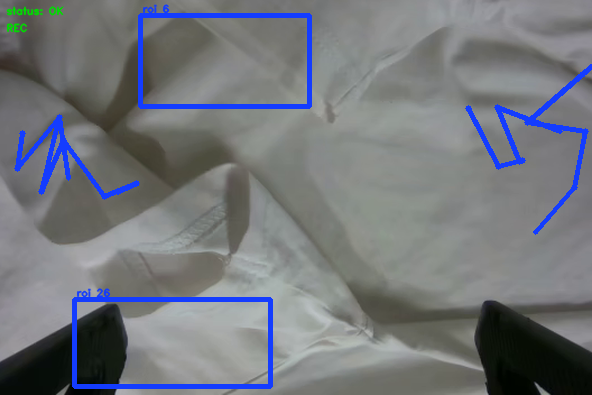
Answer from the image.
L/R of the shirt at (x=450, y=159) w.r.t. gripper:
Right
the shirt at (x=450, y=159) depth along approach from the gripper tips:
12 cm
